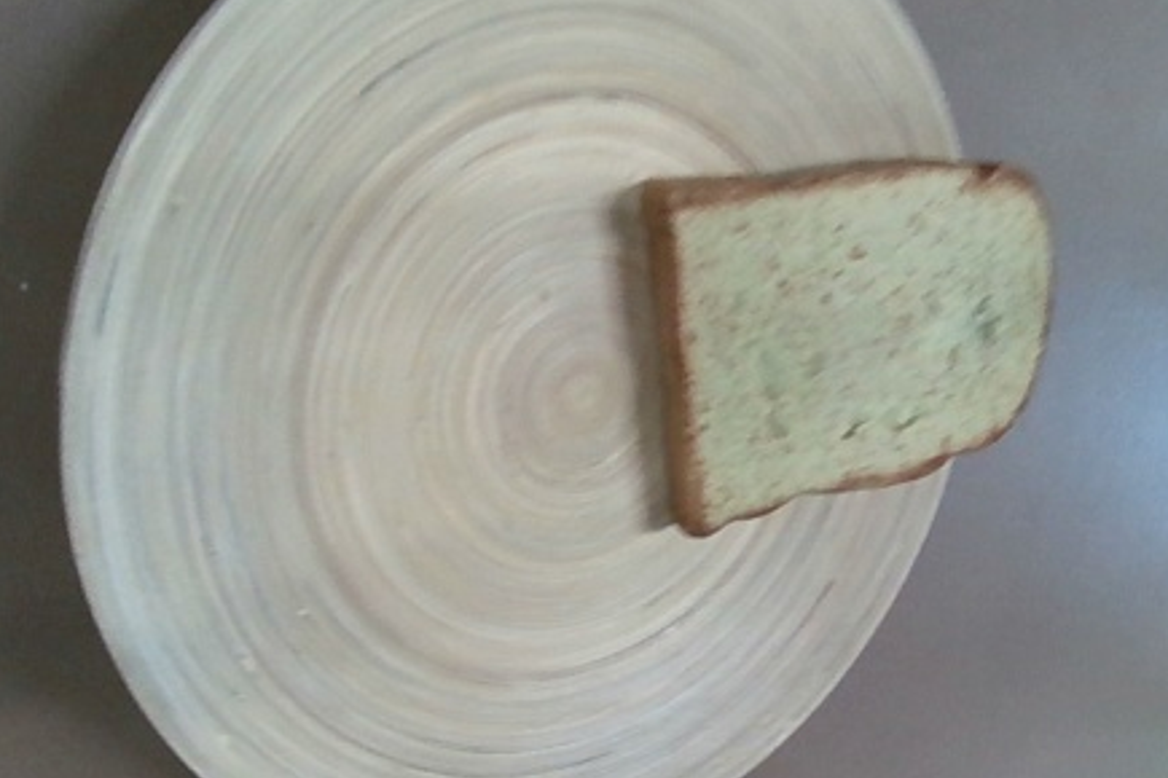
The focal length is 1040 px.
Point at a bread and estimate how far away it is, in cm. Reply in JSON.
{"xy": [847, 344], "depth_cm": 34.4}
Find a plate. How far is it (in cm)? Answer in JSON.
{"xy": [393, 446], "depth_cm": 29.7}
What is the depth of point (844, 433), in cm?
36.0
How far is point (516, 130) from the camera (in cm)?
28.4
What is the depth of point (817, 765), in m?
0.487
